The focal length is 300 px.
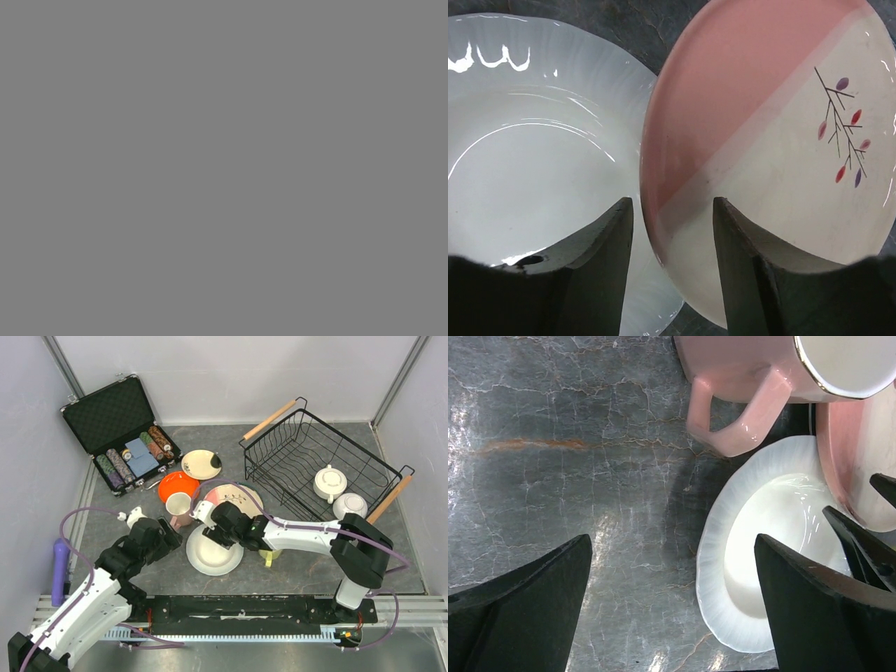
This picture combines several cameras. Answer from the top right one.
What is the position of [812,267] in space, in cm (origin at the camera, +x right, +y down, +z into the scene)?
(3.1, 2.2, 6.6)

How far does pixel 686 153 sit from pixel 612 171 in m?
0.049

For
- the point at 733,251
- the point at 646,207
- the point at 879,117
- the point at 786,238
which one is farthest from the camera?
the point at 879,117

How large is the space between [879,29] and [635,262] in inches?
8.20

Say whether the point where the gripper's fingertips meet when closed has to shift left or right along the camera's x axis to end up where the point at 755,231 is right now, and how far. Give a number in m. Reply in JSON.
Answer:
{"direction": "right", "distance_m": 0.027}

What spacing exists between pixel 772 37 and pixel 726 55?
0.107 ft

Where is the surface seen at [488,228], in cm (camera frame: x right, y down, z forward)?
(-9.7, 3.2, 16.1)

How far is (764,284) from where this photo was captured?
65mm

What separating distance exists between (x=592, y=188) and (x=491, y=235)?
0.058 meters

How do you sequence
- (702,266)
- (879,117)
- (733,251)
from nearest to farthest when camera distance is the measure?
1. (733,251)
2. (702,266)
3. (879,117)

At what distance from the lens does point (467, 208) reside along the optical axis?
0.512ft

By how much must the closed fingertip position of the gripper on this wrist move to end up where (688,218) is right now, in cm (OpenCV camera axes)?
(0.8, 0.8, 0.2)

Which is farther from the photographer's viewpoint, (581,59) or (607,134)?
(607,134)

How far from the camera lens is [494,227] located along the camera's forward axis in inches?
6.37

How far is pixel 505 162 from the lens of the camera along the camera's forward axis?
0.517 feet

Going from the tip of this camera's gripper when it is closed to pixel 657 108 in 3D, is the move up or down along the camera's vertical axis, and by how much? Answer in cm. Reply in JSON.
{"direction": "up", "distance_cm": 4.4}

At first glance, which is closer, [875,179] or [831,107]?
[831,107]

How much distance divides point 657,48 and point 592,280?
5.72 inches

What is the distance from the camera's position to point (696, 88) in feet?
0.472

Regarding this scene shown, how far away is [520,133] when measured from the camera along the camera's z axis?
0.157 metres

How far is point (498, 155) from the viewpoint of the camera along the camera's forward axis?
15.6 centimetres

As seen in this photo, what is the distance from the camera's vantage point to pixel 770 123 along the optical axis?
0.168 m

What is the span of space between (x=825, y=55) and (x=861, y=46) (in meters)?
0.032

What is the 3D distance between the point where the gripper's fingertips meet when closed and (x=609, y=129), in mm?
50

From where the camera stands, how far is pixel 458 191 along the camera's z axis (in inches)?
6.02

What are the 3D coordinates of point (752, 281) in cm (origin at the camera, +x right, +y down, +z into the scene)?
(2.0, 2.8, 7.5)

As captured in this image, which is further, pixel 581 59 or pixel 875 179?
pixel 875 179
